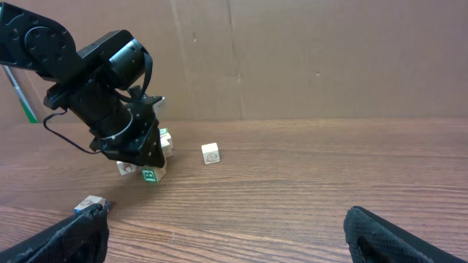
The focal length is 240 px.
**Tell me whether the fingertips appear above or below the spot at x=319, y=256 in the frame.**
The fingertips appear above the spot at x=319, y=256 in the frame.

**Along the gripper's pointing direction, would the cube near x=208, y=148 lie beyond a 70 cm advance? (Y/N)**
N

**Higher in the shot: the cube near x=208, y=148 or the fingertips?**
The cube near x=208, y=148 is higher in the shot.

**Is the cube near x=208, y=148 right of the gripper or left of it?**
Easy: left.

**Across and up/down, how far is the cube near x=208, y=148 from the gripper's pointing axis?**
The gripper should go 4.8 cm left and 15.5 cm down.

